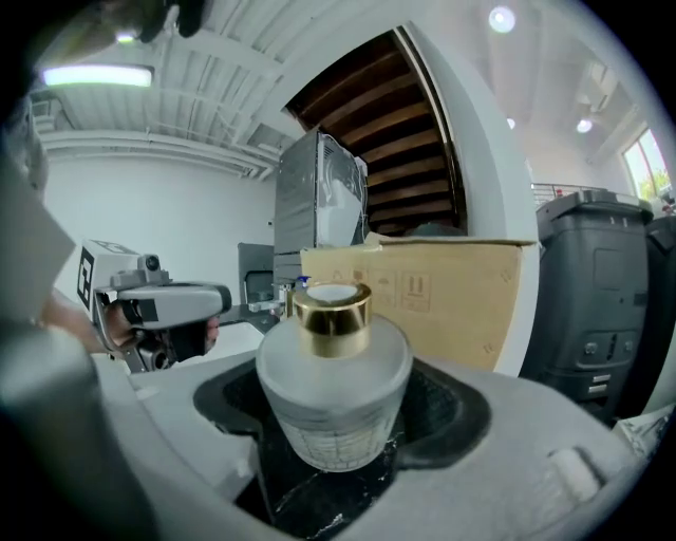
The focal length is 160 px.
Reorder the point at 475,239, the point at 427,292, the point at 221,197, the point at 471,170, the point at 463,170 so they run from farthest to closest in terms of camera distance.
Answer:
the point at 221,197
the point at 463,170
the point at 471,170
the point at 427,292
the point at 475,239

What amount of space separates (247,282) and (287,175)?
1.68m

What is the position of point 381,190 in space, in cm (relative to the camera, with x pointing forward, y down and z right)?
(216.7, -113.2, 62.0)

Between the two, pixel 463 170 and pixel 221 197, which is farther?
pixel 221 197

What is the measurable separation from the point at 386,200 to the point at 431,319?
223.9 centimetres

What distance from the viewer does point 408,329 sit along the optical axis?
11.11 inches

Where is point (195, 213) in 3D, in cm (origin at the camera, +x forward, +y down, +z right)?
(172.3, -75.5, -201.3)

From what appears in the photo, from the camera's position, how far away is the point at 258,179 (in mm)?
2415

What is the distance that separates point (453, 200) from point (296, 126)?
2178mm

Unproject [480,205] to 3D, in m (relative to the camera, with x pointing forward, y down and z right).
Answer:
(0.796, -0.404, 0.911)

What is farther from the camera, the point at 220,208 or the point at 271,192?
the point at 271,192

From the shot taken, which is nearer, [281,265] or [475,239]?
[475,239]

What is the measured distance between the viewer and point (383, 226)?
2835 millimetres

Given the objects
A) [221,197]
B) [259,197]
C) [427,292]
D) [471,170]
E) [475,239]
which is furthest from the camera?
[259,197]

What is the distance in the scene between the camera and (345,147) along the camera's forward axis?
3.509 ft

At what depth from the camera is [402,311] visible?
0.935ft

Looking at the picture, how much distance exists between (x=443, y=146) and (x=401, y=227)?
59.15 inches

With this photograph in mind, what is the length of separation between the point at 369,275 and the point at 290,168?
3.720ft

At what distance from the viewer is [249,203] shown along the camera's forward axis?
2342 mm

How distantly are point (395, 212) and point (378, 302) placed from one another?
240.1 cm

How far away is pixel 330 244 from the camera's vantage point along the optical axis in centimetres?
92.5

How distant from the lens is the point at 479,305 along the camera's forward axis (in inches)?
7.88

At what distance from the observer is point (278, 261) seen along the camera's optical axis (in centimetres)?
115.4
